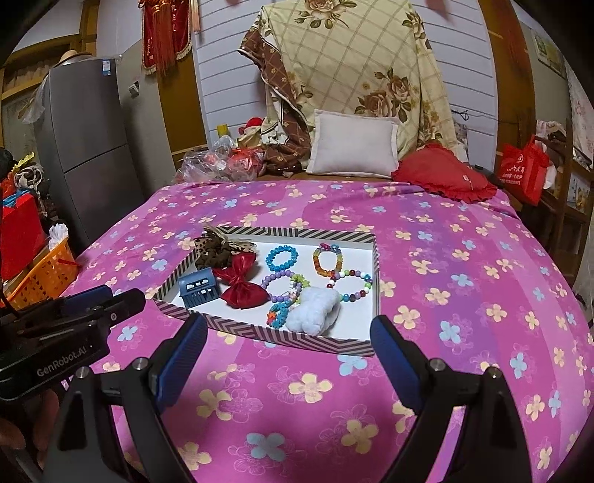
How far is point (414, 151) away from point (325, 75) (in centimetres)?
55.8

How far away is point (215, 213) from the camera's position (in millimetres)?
651

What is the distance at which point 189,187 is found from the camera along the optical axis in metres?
0.912

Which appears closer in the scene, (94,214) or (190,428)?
(190,428)

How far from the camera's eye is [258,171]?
101.1 centimetres

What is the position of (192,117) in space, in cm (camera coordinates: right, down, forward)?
(-61.1, -88.7, 119.2)

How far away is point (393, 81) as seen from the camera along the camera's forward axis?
0.742 m

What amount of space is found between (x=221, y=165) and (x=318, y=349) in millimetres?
1033

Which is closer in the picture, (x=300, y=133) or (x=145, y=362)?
(x=145, y=362)

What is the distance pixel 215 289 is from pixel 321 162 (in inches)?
31.57

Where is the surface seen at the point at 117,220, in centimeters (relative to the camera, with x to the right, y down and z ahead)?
(-111.8, -22.0, 118.5)

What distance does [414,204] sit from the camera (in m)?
0.566

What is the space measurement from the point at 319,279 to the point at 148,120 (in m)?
1.806

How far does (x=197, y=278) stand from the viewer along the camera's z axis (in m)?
0.359

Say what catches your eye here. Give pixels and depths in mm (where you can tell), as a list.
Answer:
- grey fridge (89, 156)
- shallow striped tray (297, 340): 253 mm
- white fluffy scrunchie (316, 310): 244 mm
- red bow (241, 282): 351 mm

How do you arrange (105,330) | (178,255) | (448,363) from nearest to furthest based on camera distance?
(105,330) < (448,363) < (178,255)

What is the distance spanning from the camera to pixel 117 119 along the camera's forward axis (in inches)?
39.37

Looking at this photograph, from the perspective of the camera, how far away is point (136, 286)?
404mm
